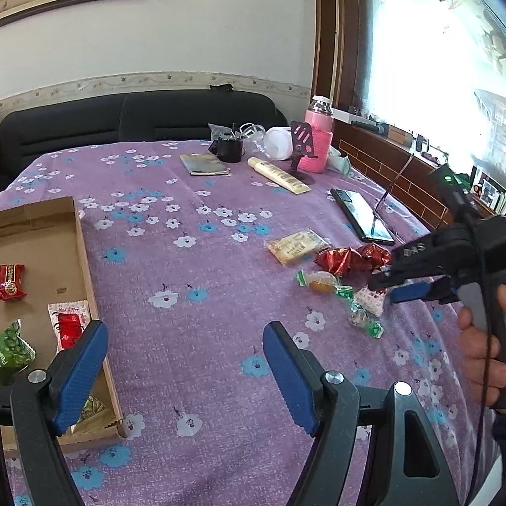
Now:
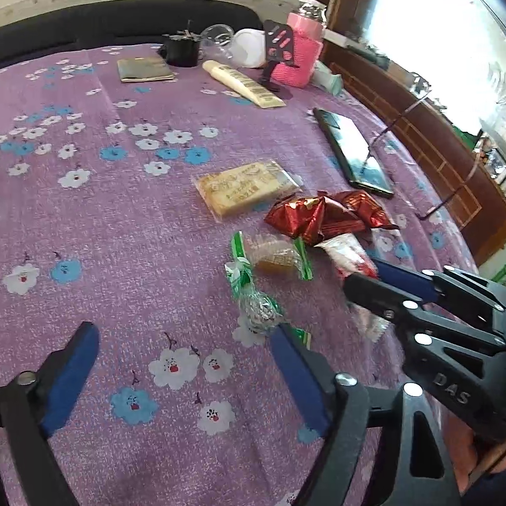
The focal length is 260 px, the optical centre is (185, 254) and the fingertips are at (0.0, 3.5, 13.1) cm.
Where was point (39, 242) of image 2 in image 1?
[171, 278]
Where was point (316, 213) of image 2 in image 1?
[345, 257]
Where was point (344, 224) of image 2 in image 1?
[363, 265]
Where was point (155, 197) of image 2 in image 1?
[244, 255]
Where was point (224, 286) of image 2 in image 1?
[295, 300]
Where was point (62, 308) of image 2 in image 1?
[199, 315]
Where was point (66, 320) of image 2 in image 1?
[203, 321]
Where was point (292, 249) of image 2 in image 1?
[332, 275]
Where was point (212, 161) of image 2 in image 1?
[272, 233]
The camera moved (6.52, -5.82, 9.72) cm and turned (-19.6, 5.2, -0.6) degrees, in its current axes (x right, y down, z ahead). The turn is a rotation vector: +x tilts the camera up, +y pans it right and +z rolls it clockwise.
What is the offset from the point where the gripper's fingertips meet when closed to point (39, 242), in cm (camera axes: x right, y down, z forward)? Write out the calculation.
Match in image 1: (171, 278)
Lens distortion: too large to triangulate
Depth by eye ≈ 16.1 cm
Right of the camera ≈ -10.2 cm
Down from the camera ≈ -0.8 cm
From the fingertips = (right, down, depth) - fingertips = (-10.2, -0.8, 16.1) - (0.0, 3.5, 13.1) = (-10.2, -4.3, 3.0) cm
If I closed now, would that point be between the fingertips? no
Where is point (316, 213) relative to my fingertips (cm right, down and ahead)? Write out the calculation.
Match in image 1: (345, 257)
Lens distortion: too large to triangulate
Depth by eye ≈ 16.3 cm
Right of the camera ≈ 9.1 cm
Down from the camera ≈ -2.9 cm
From the fingertips = (right, down, depth) - fingertips = (9.1, -2.9, 16.3) - (0.0, 3.5, 13.1) = (9.1, -6.4, 3.2) cm
If I closed now, would that point be between the fingertips? no
